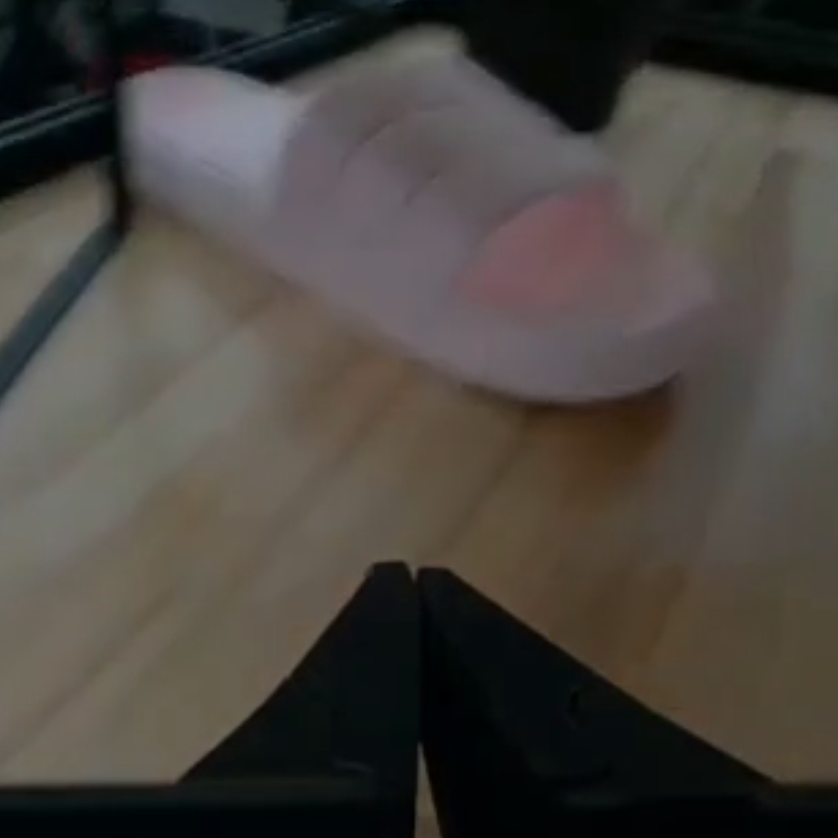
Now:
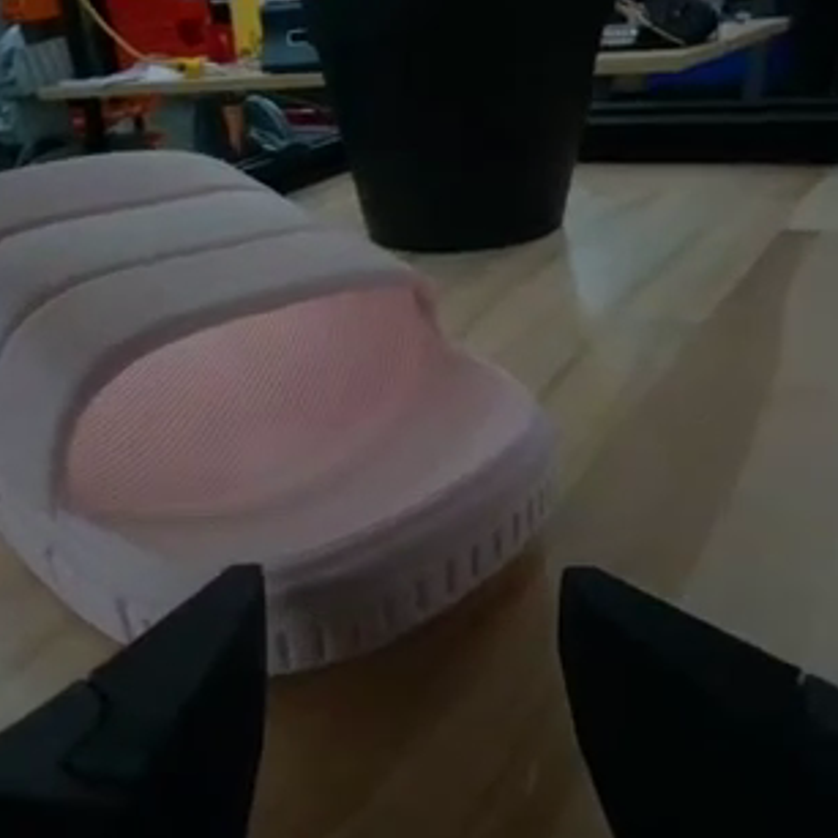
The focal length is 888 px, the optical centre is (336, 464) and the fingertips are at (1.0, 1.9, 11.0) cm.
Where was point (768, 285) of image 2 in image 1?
[772, 191]
